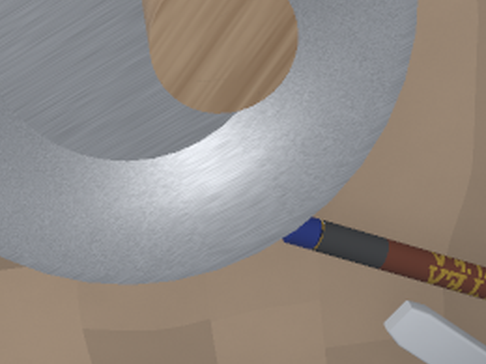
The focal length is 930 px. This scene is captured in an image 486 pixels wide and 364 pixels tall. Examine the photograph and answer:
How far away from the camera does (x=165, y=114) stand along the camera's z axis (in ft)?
0.860

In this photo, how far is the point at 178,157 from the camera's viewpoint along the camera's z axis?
0.267 metres

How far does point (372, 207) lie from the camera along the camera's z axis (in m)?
0.288

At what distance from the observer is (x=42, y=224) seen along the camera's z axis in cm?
25.9

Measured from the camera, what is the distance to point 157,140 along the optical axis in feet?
0.870

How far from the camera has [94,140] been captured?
0.861ft
